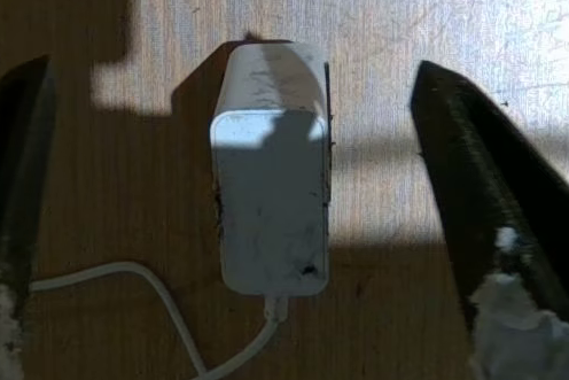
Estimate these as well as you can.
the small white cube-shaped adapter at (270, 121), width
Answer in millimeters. 27mm
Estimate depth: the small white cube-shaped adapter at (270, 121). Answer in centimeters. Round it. 17cm
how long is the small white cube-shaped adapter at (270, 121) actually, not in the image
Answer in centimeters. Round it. 7cm
